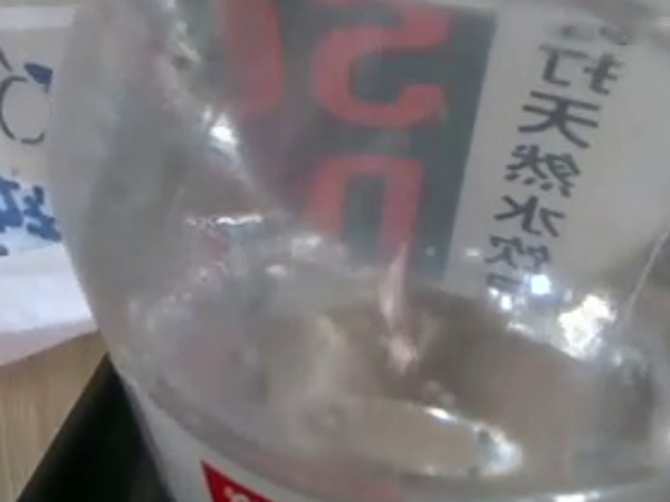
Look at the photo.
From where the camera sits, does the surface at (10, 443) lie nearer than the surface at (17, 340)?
no
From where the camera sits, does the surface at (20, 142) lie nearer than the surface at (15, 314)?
no
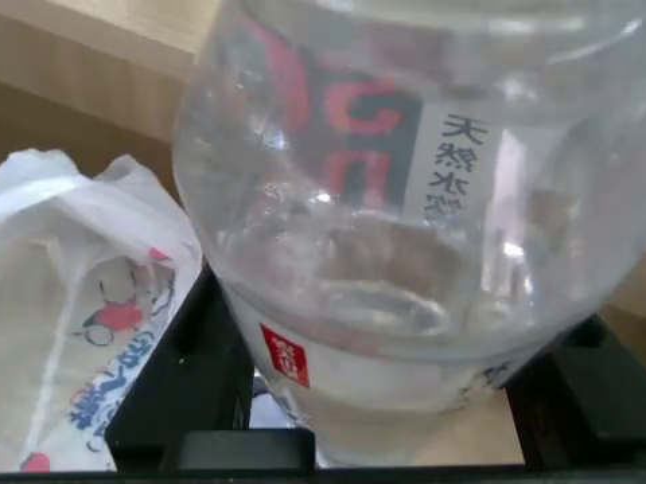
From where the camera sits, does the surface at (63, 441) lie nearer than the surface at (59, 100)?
yes
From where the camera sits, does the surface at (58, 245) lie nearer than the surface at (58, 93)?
yes
